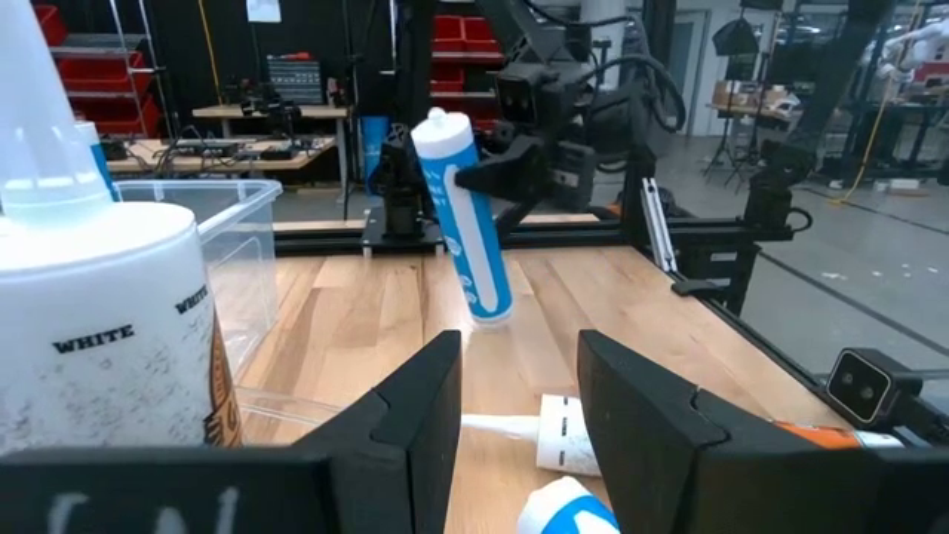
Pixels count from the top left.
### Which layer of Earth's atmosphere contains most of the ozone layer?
The stratosphere

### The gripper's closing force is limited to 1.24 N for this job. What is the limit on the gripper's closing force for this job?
The closing force is limited to 1.24 N.

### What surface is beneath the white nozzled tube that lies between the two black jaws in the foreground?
The white nozzled tube is lying on a wooden tabletop.

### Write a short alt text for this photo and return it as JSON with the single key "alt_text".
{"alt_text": "View past black gripper jaws of a robot arm holding a blue-and-white cartridge above a wooden table in a workshop"}

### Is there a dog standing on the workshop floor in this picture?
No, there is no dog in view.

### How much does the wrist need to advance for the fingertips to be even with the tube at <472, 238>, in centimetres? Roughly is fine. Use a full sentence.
Along where the gripper points, the separation between its tips and the tube at <472, 238> is 31 centimeters.

